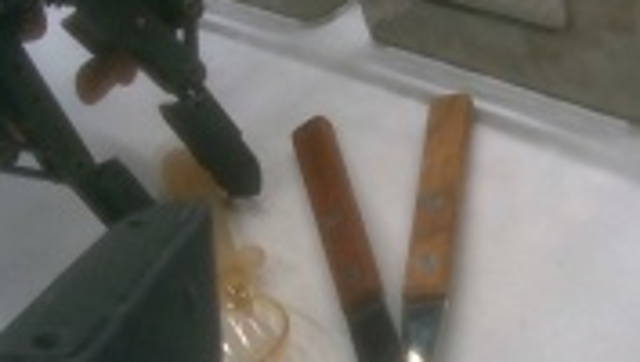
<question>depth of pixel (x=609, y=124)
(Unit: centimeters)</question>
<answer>26.5</answer>
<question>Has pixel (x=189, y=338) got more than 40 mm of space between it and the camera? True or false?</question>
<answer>True</answer>
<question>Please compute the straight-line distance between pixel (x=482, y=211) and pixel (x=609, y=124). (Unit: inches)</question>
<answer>2.3</answer>
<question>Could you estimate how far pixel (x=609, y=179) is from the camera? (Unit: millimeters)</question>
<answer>245</answer>
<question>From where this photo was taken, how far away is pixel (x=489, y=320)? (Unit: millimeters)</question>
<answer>218</answer>
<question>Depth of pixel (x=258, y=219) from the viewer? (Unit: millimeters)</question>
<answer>284</answer>
